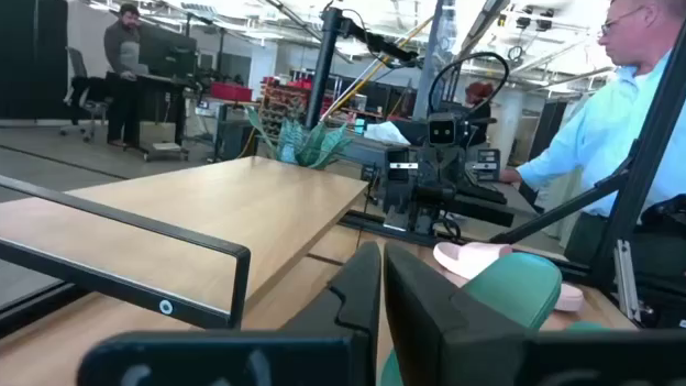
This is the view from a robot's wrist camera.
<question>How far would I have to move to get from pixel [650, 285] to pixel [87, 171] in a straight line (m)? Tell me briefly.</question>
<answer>About 3.161 metres.</answer>
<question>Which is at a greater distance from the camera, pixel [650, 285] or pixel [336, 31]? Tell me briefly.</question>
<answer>The farther one is pixel [336, 31].</answer>
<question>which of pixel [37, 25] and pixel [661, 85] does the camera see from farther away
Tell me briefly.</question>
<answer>Pixel [37, 25] sits farther back.</answer>
